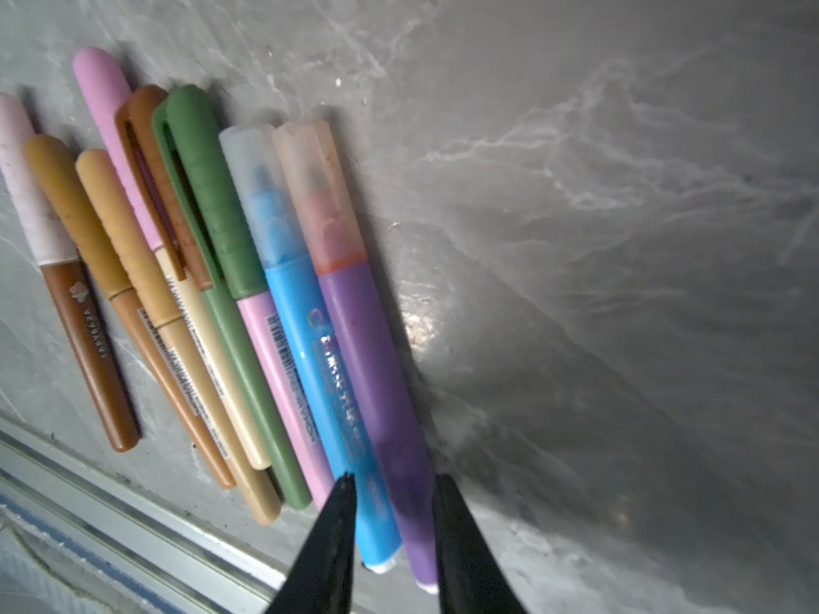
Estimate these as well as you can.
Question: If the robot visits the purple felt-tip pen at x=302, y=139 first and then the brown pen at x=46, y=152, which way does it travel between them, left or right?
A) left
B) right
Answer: A) left

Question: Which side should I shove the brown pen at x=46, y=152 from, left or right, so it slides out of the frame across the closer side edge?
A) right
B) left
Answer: A) right

